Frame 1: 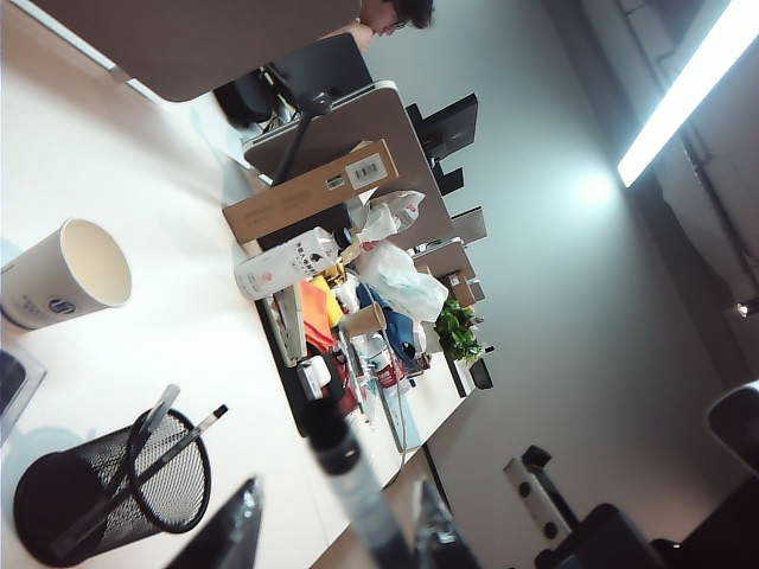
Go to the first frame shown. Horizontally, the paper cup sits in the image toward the left.
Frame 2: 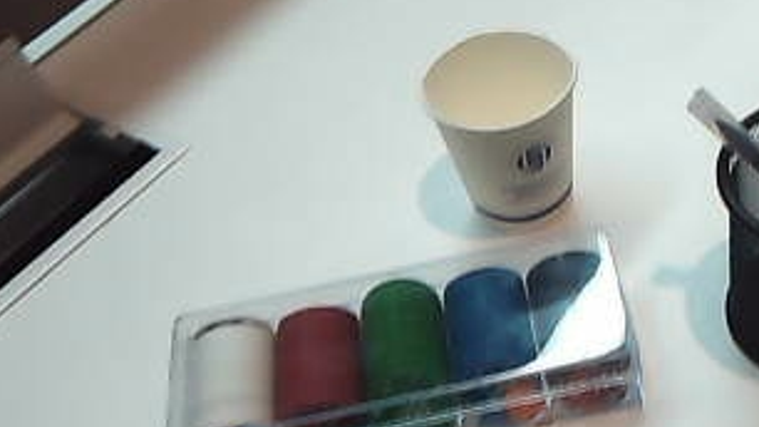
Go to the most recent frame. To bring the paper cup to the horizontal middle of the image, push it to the left.
